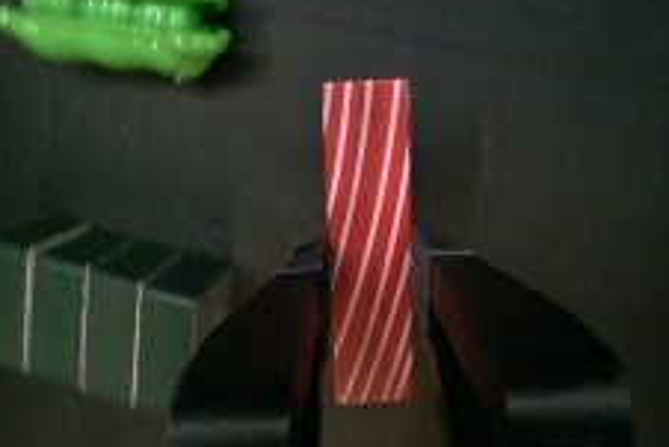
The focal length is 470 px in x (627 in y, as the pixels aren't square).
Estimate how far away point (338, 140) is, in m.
0.127
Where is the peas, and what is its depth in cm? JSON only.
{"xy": [108, 10], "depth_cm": 17.0}
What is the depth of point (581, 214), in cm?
17.8
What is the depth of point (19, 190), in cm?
21.2
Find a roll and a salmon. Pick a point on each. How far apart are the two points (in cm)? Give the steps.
Roll: at (90, 306), depth: about 17.0 cm
Salmon: at (368, 235), depth: about 12.8 cm
Difference across the image: about 10.3 cm
Depth difference = 17.0 - 12.8 = 4.2 cm
Total distance = sqrt(difference across the image^2 + depth difference^2) = sqrt(10.3^2 + 4.2^2) = 11.1 cm
